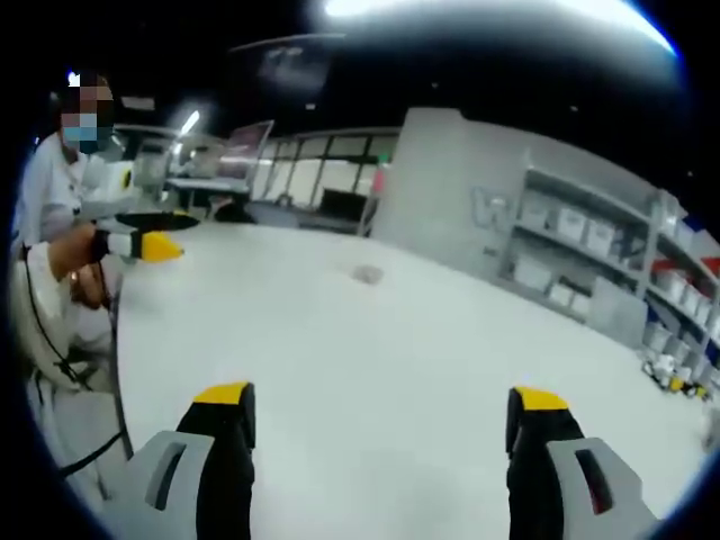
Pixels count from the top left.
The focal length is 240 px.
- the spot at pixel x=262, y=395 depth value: 0.143 m
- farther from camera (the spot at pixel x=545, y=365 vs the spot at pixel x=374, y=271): the spot at pixel x=374, y=271
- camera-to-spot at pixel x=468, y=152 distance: 2.400 m
